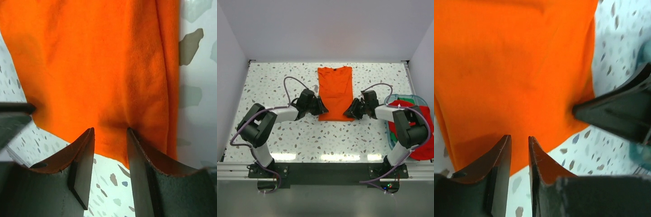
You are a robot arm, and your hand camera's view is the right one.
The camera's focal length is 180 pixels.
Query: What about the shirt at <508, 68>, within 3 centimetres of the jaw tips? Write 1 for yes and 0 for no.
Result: 0
